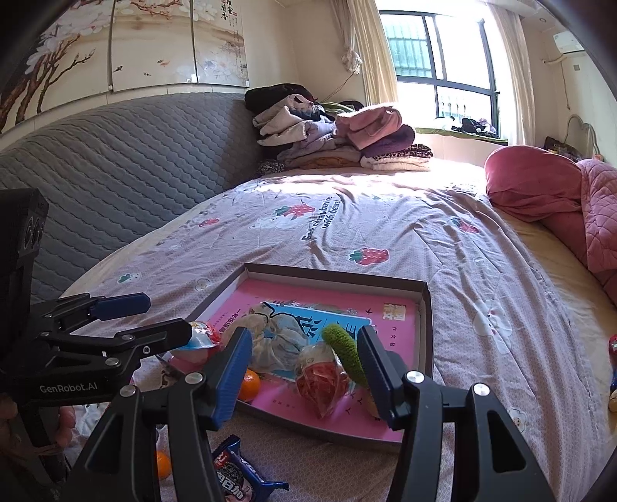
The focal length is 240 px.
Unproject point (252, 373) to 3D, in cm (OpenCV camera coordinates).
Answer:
(-5.4, 10.2, 21.7)

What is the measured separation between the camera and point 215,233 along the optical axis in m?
0.602

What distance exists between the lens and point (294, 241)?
0.505 meters

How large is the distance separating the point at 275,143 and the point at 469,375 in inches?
52.46

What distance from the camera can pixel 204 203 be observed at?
2.839 feet

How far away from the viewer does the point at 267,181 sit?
100.5 centimetres

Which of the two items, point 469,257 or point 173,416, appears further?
point 469,257

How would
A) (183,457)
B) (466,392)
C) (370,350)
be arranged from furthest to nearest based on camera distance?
1. (370,350)
2. (466,392)
3. (183,457)

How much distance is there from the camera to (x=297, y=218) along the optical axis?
23.71 inches

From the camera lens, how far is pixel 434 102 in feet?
7.274

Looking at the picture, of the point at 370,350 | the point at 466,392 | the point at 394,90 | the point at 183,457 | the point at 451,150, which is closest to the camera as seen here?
the point at 183,457

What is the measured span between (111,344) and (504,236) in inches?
24.46

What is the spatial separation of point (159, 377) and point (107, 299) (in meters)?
0.150

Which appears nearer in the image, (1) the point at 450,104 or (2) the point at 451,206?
(2) the point at 451,206

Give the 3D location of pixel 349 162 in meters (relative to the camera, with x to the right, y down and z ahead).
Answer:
(0.230, -0.571, 1.154)

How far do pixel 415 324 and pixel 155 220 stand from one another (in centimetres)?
90.7

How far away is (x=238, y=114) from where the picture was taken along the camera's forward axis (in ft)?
3.768

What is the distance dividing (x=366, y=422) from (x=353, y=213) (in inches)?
19.45

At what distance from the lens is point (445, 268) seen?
36.6 centimetres

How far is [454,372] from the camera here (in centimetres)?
20.5

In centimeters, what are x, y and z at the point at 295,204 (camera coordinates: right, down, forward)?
(-3.3, -19.9, 69.3)

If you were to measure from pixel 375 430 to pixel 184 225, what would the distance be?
0.754m
